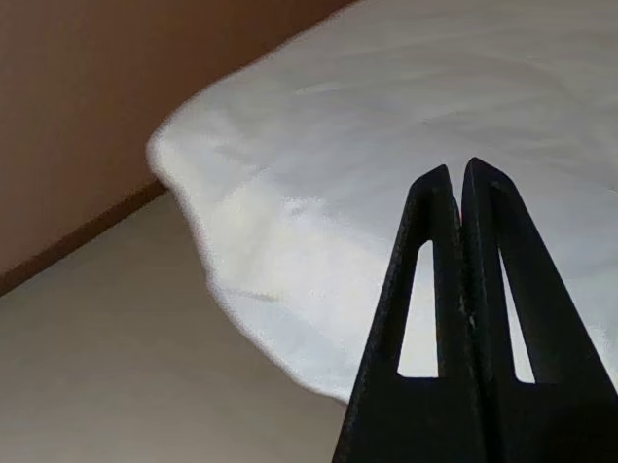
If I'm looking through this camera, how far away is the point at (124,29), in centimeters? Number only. 157.8
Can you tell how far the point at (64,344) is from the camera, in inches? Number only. 57.3
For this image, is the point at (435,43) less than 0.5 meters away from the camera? No.
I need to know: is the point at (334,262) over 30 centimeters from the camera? Yes.
